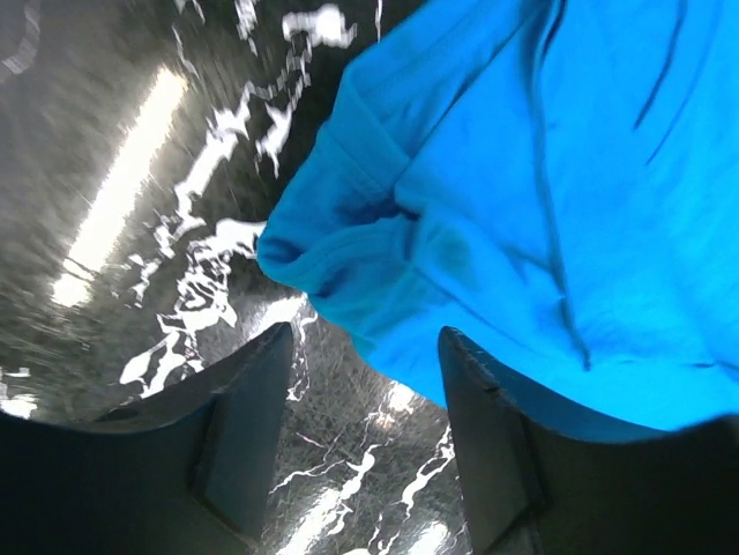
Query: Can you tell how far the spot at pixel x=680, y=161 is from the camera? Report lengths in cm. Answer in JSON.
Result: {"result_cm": 19.4}
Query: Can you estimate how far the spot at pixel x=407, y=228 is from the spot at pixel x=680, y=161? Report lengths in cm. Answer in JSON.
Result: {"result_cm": 12.8}
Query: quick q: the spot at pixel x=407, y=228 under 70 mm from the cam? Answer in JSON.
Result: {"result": false}
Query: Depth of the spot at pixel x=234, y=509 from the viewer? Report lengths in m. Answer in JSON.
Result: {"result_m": 0.092}
